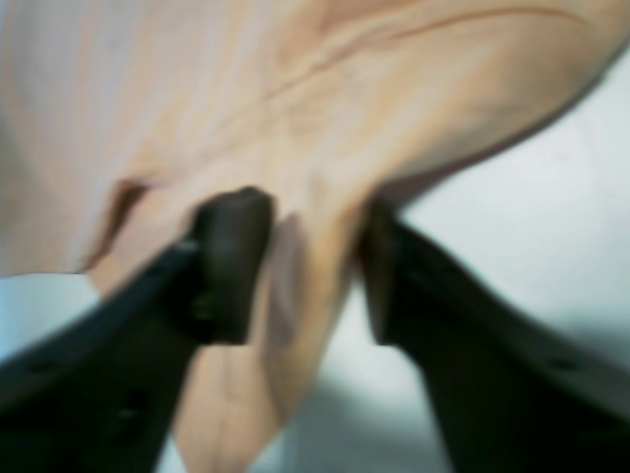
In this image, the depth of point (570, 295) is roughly 10.3 cm.
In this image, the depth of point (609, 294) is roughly 9.9 cm.
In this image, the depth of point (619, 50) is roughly 9.5 cm.
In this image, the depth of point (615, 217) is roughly 9.7 cm.
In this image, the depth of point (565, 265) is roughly 10.3 cm.
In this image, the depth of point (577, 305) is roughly 10.2 cm.
